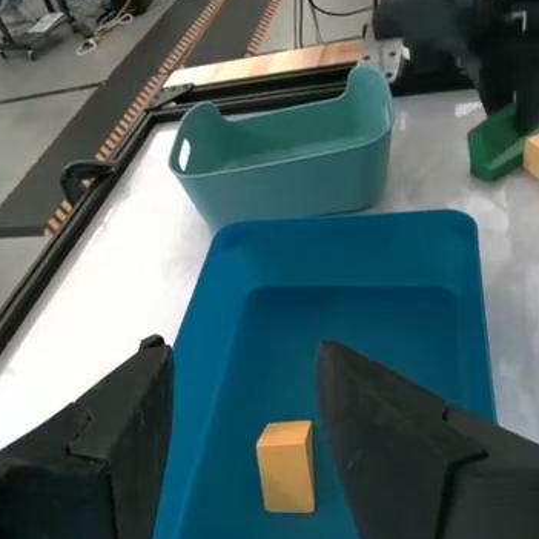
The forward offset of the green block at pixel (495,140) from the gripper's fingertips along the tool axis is 10.4 in.
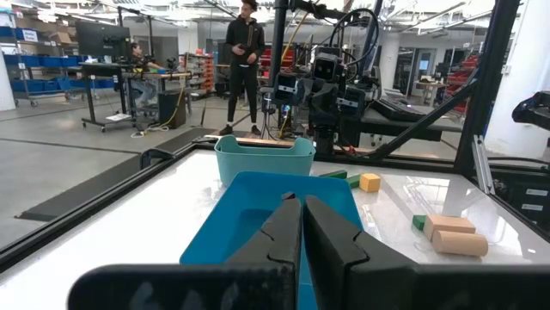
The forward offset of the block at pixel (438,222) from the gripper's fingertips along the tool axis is 10.9 in.
